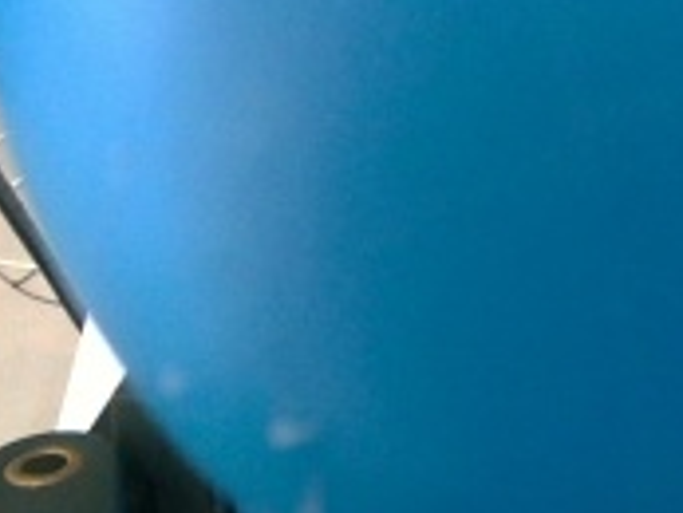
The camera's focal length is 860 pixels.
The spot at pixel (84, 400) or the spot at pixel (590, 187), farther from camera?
Farther: the spot at pixel (84, 400)
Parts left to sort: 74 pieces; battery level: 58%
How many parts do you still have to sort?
I still have 74 pieces left to sort.
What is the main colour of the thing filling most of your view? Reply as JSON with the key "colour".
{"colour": "blue"}
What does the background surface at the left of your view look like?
Pale beige, mostly hidden
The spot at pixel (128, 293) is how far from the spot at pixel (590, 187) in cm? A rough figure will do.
I get 3 centimeters.
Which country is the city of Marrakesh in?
Marrakesh is in Morocco.
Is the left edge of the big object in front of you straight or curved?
Curved
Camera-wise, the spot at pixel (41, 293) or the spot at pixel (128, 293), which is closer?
The spot at pixel (128, 293) is in front.
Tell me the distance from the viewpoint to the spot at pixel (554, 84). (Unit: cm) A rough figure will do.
About 4 centimeters from the camera.
